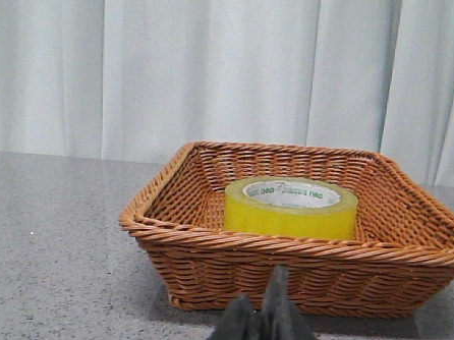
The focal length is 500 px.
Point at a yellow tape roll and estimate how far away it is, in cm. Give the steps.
Pixel: (319, 213)
Edges: (225, 201), (355, 212)
Apparent size = sqrt((355 - 225)^2 + (212 - 201)^2) = 130 px
Real size: about 10.3 cm
Depth = focal length * real size / apparent size = 500 * 10.3 / 130 = 39.6 cm
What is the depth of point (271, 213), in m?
0.37
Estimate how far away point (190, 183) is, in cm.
52.4
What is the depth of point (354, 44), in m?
0.73
